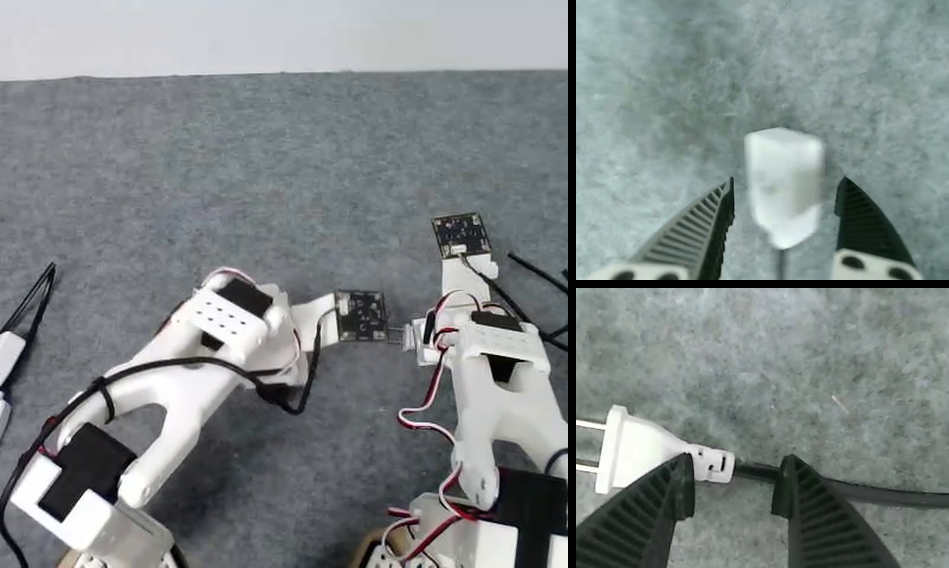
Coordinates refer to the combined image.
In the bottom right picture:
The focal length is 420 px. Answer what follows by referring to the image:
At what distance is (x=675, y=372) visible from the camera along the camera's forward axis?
12.5 centimetres

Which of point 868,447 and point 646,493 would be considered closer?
point 646,493

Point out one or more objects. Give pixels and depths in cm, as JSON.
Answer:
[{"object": "two-prong plug", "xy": [633, 449], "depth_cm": 11.5}]

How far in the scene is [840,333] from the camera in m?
0.130

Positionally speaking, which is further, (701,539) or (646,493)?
(701,539)

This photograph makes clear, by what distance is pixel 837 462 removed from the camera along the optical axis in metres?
0.137

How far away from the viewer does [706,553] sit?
0.136 m

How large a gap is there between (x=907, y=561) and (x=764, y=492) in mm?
53

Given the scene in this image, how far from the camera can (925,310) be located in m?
0.132

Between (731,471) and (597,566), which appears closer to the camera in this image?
(597,566)

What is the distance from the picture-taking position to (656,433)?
0.378ft

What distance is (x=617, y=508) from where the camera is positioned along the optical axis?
0.096 metres

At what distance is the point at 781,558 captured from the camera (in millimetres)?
141

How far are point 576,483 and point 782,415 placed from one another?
6.7cm

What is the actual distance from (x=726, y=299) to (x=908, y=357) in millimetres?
59

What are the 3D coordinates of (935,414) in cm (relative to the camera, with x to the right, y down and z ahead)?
(5.4, -0.4, 13.9)

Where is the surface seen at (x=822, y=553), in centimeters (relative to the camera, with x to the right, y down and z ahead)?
(1.2, 2.6, 9.2)
